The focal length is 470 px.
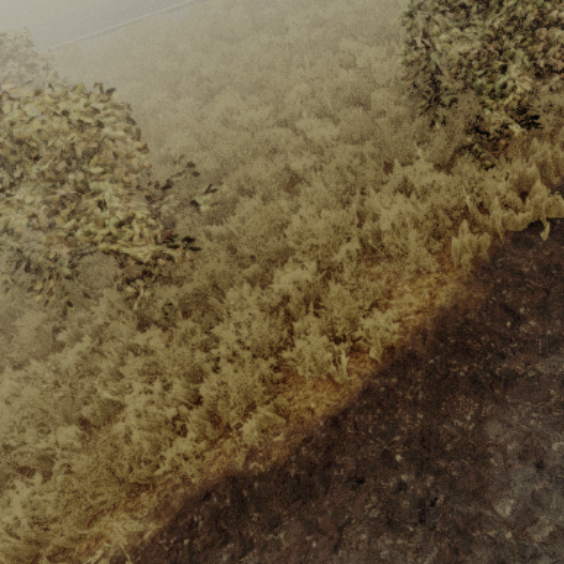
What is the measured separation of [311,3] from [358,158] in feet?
27.3

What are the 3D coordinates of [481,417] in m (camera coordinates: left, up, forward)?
(-1.64, -1.09, 3.76)

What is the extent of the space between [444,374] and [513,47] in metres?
3.47

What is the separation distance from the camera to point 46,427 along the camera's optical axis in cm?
516

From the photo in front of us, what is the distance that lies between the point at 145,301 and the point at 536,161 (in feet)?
15.5

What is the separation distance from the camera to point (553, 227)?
4.63 metres

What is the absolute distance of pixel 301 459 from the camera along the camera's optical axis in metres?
4.17

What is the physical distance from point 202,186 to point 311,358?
361 centimetres

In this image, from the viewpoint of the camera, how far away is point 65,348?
19.5ft

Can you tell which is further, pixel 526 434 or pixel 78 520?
pixel 78 520

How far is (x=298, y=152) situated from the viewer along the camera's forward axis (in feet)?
23.8

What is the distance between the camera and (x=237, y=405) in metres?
4.47

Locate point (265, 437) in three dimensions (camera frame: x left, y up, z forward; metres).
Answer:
(0.11, -1.36, 4.43)

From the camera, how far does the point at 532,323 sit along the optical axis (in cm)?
406

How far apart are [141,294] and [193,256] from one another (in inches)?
28.4

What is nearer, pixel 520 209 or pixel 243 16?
pixel 520 209

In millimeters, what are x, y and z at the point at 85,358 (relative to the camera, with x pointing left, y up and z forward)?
(2274, -862, 6089)

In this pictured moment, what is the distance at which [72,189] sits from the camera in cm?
517

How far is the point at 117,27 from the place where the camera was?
1771cm

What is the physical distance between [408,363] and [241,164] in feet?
12.7

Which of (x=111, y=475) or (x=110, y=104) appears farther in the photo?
(x=110, y=104)

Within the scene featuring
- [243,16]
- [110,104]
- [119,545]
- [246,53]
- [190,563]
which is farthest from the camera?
[243,16]

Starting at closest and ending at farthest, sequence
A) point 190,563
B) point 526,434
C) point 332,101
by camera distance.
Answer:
point 526,434
point 190,563
point 332,101
